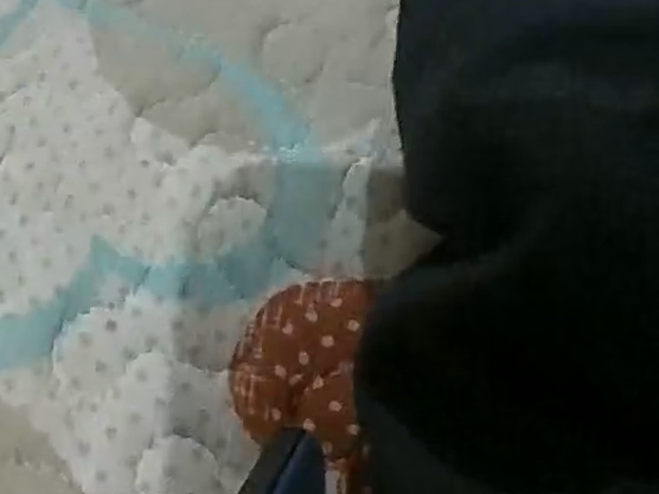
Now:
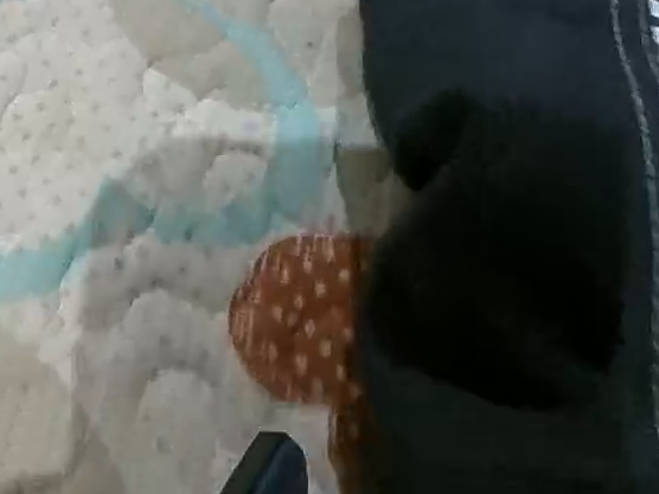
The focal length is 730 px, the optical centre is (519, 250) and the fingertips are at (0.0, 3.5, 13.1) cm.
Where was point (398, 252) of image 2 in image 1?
[412, 292]
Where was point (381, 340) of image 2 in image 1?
[394, 390]
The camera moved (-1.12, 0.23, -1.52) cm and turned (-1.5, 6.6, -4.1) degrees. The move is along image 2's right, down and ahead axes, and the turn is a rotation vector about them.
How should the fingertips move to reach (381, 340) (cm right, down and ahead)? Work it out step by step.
In image 1: (394, 390)
Lens distortion: small
Corrected for the turn = (394, 390) rotated by (1.5, -6.6, 4.1) degrees = (297, 361)
Disparity in x = 297 - 381 = -84 px
Pixels from centre = 297 - 519 = -222 px
Depth = (focal length * move right - pixels from centre * move ahead) / disparity = (730 * (-1.12) - (-222) * (-1.52)) / (-84) = (-817.6 - 337.44) / (-84) = -1155.04 / (-84) = 13.8 cm
Right of the camera = (x - centre x) * depth / focal length = (381 - 519) * 13.8 / 730 = -2.6 cm
Down from the camera = (y - centre y) * depth / focal length = (340 - 250) * 13.8 / 730 = 1.7 cm
From the fingertips = (right, down, depth) - fingertips = (-2.6, 1.7, 13.8) - (0.0, 3.5, 13.1) = (-2.6, -1.8, 0.7) cm
Between the fingers? maybe
